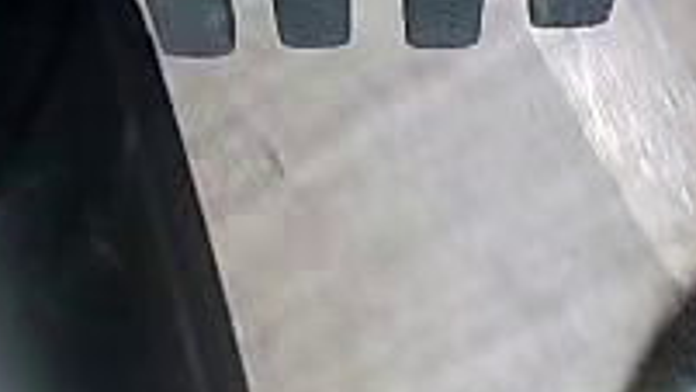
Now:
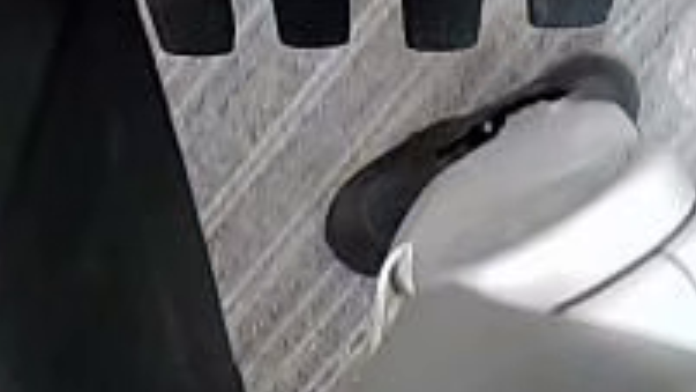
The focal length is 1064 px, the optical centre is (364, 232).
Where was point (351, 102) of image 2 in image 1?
out of view
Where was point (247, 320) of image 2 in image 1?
hidden
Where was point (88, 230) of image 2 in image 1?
on the gripper
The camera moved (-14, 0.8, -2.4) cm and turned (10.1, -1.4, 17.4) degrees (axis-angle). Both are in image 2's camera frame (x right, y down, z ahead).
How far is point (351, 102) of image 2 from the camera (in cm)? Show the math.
In image 1: out of view, so can't triangulate
Depth by eye ~ 63.6 cm
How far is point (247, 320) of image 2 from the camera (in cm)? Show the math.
In image 1: hidden, so can't triangulate
Depth by eye ~ 66.3 cm
